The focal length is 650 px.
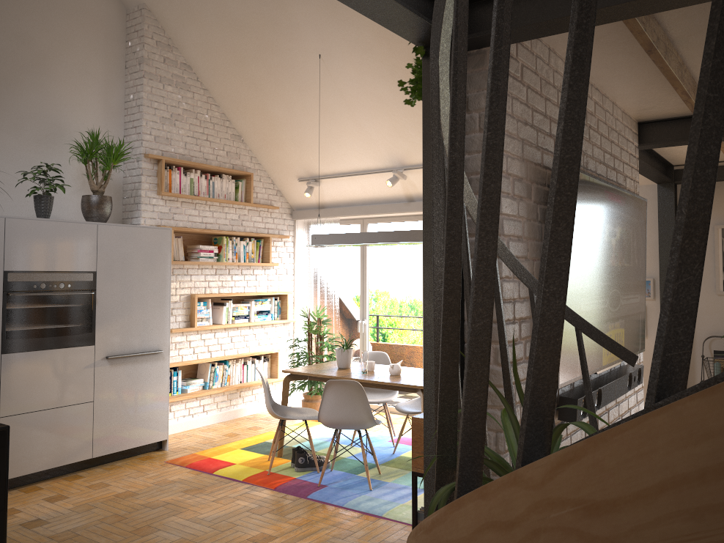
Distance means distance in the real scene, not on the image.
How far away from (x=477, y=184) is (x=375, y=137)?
444 centimetres

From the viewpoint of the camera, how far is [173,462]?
549 centimetres

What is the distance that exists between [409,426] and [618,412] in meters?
3.65

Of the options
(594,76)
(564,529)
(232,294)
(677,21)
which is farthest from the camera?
(232,294)

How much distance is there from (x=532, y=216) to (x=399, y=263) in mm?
5088

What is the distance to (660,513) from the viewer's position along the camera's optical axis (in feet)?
2.19

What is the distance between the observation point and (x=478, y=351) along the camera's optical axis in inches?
43.1

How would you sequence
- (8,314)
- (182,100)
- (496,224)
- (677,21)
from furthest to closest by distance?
(182,100)
(8,314)
(677,21)
(496,224)

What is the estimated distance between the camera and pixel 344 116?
6.44m

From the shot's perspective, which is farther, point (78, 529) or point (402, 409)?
point (402, 409)

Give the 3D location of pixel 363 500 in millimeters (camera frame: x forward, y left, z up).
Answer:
(4567, -7, -1578)

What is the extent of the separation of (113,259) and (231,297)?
89.6 inches

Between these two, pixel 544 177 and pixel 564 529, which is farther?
pixel 544 177

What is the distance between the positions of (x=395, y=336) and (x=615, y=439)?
22.4 feet

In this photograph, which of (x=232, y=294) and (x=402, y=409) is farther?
(x=232, y=294)

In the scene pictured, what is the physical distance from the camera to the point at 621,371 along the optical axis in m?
3.21

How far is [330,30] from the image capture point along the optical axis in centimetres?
566

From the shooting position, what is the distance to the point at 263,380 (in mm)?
5168

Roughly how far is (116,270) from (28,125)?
1532 millimetres

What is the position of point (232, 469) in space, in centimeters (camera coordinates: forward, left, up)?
(527, 104, -158)

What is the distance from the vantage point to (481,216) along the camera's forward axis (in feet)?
3.47

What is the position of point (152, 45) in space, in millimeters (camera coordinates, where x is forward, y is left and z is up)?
(6296, 2072, 2227)

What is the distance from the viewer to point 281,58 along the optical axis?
242 inches
